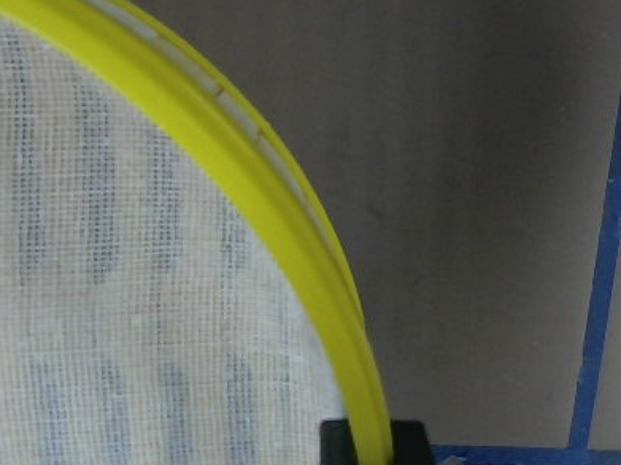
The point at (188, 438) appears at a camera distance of 18.2 centimeters.
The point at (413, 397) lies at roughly 33.9 centimeters from the camera.
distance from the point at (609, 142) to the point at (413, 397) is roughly 14.3 centimeters
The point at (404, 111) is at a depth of 30.8 centimeters.
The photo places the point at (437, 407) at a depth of 34.2 centimeters.
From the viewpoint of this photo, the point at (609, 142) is 31.9 centimeters away.
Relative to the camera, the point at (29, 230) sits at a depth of 17.5 centimeters.
